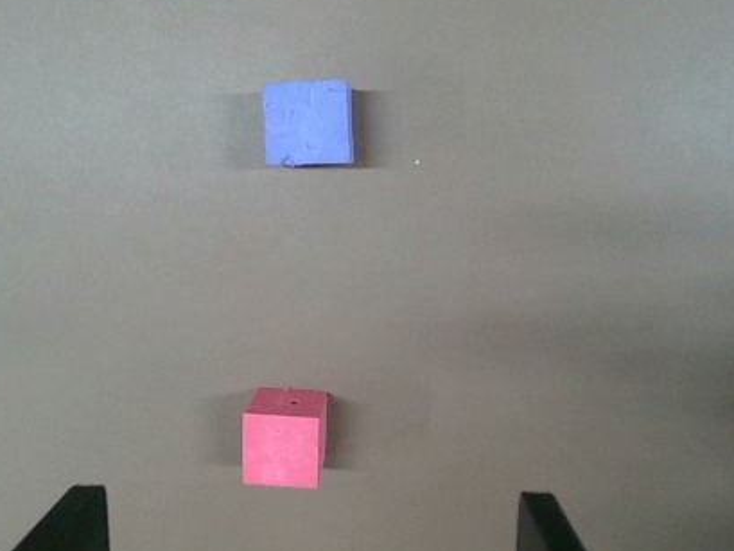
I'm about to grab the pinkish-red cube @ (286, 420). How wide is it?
roughly 66 mm
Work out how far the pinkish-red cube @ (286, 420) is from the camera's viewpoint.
roughly 538 mm
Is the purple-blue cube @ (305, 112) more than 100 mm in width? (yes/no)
no
